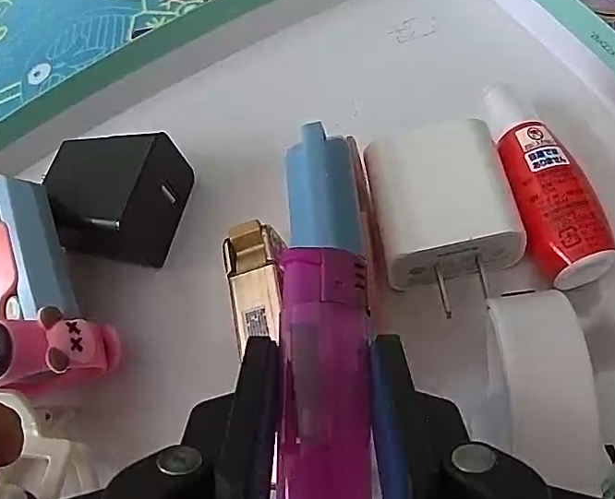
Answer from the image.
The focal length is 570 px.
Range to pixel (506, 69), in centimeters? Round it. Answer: 21
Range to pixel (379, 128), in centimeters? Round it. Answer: 21
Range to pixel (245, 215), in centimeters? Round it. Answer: 20
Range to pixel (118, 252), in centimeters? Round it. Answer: 20
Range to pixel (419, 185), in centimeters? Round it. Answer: 16
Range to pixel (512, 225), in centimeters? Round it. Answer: 15
